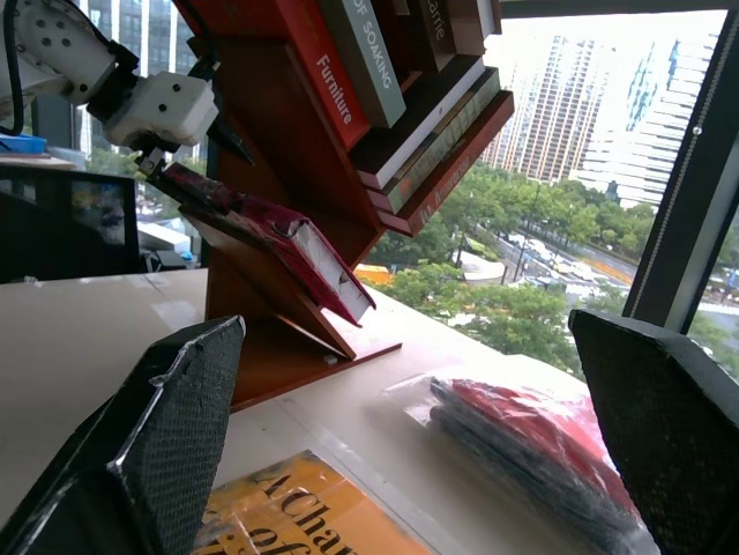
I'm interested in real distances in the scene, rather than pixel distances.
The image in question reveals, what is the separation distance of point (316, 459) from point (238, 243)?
214 millimetres

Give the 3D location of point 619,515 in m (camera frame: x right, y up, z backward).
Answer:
(0.189, -0.175, -0.333)

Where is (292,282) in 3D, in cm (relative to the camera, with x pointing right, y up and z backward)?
(-7.2, -0.5, -46.8)

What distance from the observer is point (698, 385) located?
6.4 centimetres

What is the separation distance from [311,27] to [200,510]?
1.213 feet

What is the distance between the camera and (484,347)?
682mm

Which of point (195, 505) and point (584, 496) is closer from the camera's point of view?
point (195, 505)

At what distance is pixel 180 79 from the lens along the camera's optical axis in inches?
14.01

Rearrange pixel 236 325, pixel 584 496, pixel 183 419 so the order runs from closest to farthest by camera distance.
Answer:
pixel 183 419 → pixel 236 325 → pixel 584 496

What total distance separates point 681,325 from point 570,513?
1.951 feet

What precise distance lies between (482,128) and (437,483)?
342 mm

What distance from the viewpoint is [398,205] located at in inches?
17.64

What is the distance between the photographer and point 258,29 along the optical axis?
36.7 cm

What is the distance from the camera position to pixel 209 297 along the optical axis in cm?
58.6

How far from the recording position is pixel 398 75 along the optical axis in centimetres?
47.7

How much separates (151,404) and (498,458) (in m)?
0.39

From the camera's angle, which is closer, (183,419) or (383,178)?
(183,419)

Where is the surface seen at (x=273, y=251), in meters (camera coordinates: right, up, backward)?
(-0.084, 0.024, -0.427)

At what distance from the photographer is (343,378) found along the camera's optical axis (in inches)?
21.60

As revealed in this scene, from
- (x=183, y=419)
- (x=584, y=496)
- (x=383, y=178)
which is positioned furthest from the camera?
(x=383, y=178)

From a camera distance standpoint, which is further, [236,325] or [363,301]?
[363,301]

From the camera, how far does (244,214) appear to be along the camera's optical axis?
0.38m

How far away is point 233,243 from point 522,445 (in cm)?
32.5
